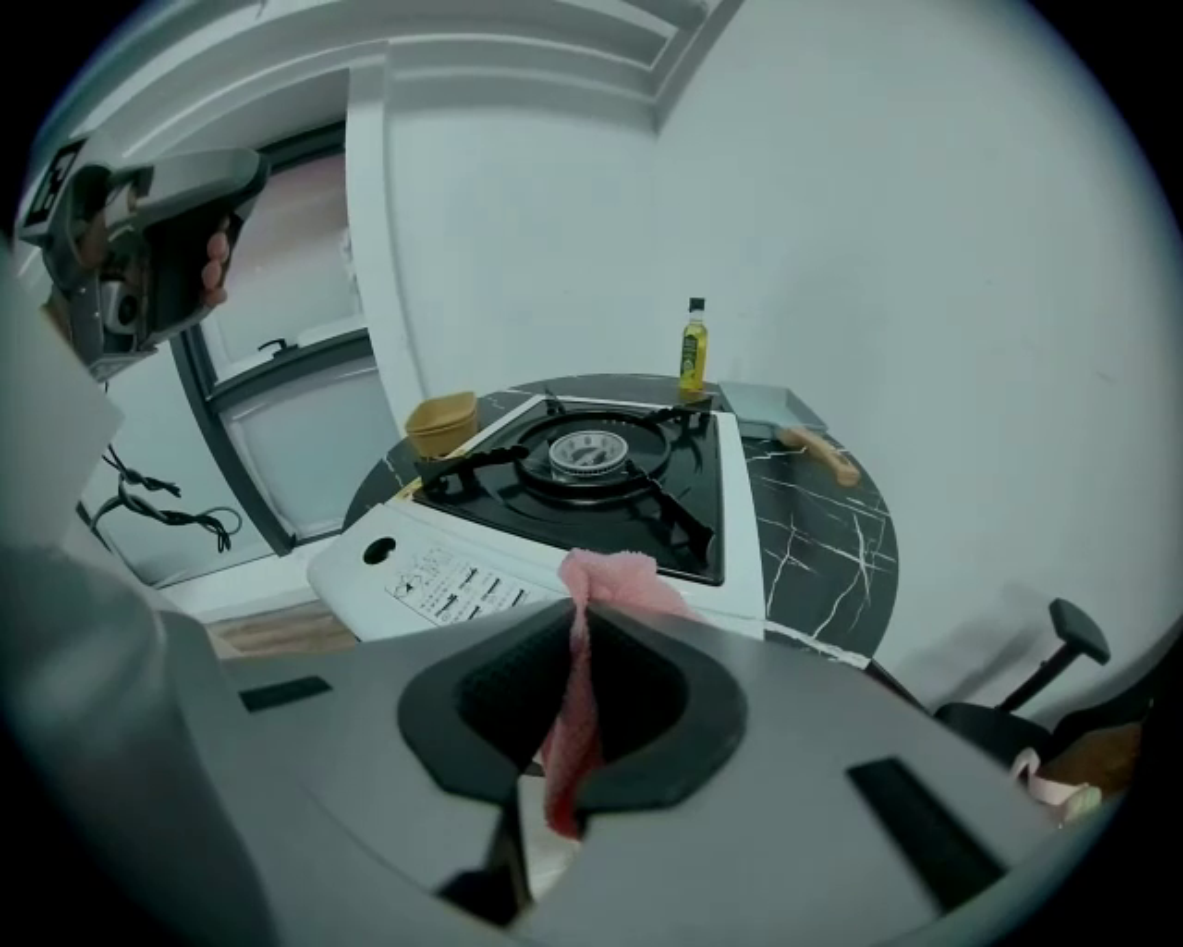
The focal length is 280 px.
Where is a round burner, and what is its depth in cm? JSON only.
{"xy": [585, 452], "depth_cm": 25.5}
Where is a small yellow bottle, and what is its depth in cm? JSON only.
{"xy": [692, 367], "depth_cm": 60.9}
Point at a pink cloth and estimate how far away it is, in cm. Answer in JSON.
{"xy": [625, 578], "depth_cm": 11.1}
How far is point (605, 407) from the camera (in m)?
0.323
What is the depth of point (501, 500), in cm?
18.9
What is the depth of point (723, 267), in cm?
73.0
